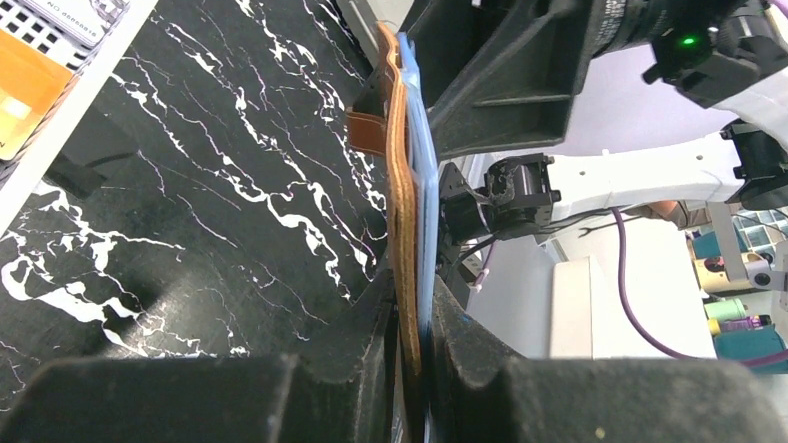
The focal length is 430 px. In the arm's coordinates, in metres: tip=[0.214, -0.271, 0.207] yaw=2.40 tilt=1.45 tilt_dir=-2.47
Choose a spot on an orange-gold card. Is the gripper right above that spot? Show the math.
Orange-gold card: at (33, 77)
Where the gripper would land: (143, 351)
Error right in the picture ~ -0.101 m
Error up in the picture ~ 0.122 m
Picture right, in the arm's axes = (cos(yaw), sin(yaw)) = (cos(2.40), sin(2.40)) = (-0.737, 0.675)
Picture up, in the arm's axes = (-sin(yaw), cos(yaw)) = (-0.675, -0.737)
Move = error right * picture right + error up * picture up = -0.101 * (-0.737, 0.675) + 0.122 * (-0.675, -0.737) = (-0.008, -0.158) m
Target = tip + move = (0.214, -0.271) + (-0.008, -0.158) = (0.206, -0.429) m
Distance to move = sqrt((-0.008)**2 + (-0.158)**2) = 0.158 m
Lined up (within 0.02 m)? 0.158 >= 0.02, so no
